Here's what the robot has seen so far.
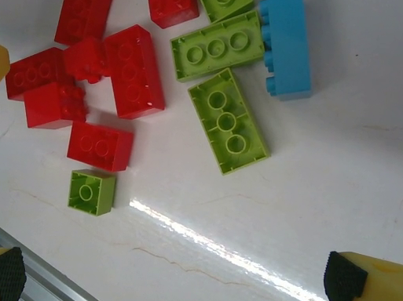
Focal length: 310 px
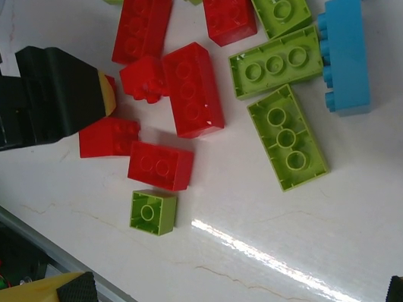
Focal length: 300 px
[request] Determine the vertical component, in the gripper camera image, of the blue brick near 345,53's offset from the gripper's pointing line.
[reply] up: 6.2 centimetres
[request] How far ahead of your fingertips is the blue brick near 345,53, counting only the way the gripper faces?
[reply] roughly 11.5 centimetres
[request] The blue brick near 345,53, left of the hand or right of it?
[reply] right
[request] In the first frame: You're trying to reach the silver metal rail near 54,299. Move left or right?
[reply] left
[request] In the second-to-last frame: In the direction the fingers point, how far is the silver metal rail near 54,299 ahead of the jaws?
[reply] roughly 13.3 centimetres
